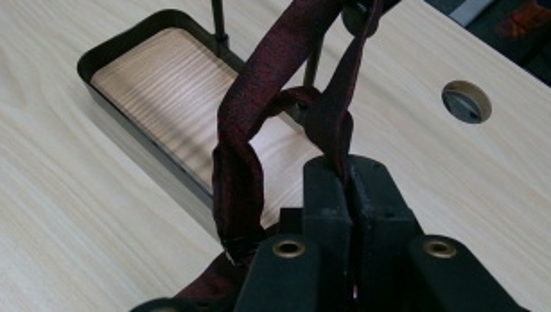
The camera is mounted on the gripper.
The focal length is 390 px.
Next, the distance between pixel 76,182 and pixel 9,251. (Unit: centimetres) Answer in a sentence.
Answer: The distance separating pixel 76,182 and pixel 9,251 is roughly 5.8 cm.
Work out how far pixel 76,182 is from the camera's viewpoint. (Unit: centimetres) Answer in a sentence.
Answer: The distance from the camera to pixel 76,182 comes out to 28.9 cm.
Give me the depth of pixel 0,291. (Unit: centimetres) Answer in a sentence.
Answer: The depth of pixel 0,291 is 25.3 cm.
